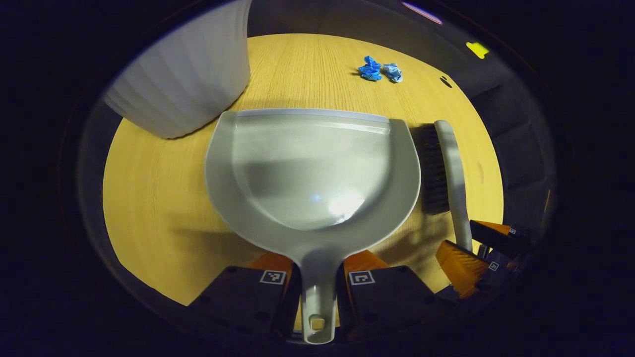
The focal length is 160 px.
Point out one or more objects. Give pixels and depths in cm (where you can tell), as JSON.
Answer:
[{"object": "grey dustpan", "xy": [312, 169], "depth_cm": 15.7}, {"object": "grey broom", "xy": [454, 169]}, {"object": "white ribbed garbage bin", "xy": [183, 84]}]

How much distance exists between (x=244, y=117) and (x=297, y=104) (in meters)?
0.069

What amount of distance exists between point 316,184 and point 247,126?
0.105 meters

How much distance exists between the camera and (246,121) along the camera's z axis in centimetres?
15.1

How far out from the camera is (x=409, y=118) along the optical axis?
0.200 metres

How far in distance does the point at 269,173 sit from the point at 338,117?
0.323 feet

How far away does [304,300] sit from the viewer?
0.277 feet

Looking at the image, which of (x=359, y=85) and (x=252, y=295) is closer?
(x=252, y=295)

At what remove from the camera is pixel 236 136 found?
151 mm

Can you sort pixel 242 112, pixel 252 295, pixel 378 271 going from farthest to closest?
pixel 242 112 → pixel 378 271 → pixel 252 295

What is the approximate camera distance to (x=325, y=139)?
0.524 feet

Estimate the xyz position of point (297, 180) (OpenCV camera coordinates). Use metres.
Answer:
(-0.019, -0.001, 0.155)

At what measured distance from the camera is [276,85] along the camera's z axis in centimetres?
18.2

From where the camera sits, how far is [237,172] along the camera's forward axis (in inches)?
5.84

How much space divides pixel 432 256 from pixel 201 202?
12.70 inches

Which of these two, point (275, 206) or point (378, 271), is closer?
point (378, 271)

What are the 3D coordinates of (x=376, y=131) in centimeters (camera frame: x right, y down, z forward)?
(6.8, -6.4, 16.3)

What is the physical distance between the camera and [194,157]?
0.499 feet
